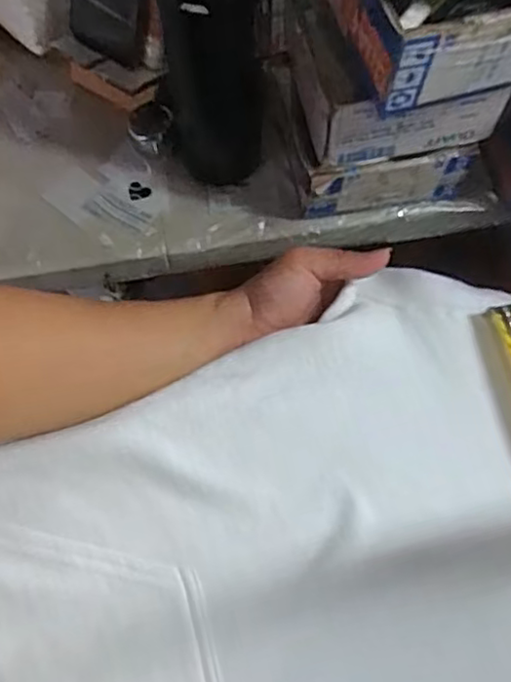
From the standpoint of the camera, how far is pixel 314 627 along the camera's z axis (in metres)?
0.36

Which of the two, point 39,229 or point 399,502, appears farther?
point 39,229

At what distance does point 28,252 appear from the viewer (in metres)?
0.62

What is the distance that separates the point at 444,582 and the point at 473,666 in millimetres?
46

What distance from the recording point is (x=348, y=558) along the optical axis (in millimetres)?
377

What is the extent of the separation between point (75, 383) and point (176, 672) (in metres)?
0.17

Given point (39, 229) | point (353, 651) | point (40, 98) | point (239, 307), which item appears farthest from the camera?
point (40, 98)

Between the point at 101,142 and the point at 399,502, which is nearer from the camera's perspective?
the point at 399,502

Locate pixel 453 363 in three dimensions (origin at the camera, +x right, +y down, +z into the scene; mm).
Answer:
(127, 15, 421)

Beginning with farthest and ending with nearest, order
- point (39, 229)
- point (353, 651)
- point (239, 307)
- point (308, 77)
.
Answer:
point (39, 229) > point (308, 77) > point (239, 307) > point (353, 651)

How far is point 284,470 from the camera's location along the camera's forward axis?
0.40m

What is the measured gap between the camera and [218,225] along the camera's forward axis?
630 millimetres

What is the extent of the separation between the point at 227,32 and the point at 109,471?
1.440 ft

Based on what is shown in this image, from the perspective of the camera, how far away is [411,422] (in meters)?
0.41

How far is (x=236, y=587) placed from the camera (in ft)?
1.23

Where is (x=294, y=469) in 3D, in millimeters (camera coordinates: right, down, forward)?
(24, 78, 398)

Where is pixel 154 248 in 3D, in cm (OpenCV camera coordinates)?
(-9.4, -8.6, 62.3)

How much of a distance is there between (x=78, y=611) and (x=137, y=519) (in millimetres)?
59

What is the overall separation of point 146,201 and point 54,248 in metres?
0.10

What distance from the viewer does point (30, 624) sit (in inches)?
14.35

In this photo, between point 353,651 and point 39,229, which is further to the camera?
point 39,229

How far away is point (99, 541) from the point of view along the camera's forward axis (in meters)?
0.38

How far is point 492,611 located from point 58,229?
490mm
